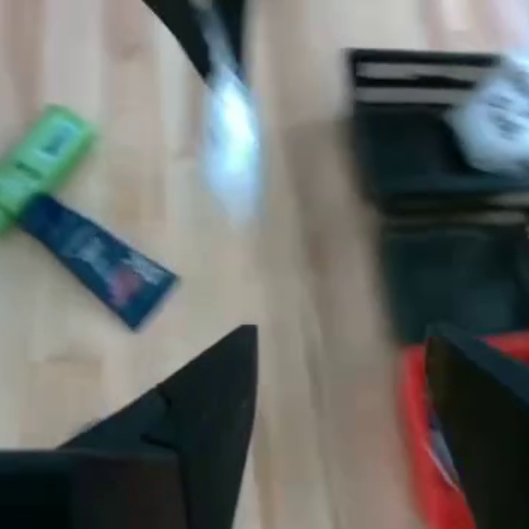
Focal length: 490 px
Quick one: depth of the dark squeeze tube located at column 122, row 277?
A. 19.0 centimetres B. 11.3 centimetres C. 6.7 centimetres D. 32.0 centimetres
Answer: D.
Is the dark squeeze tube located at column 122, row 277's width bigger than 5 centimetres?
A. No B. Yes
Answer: A.
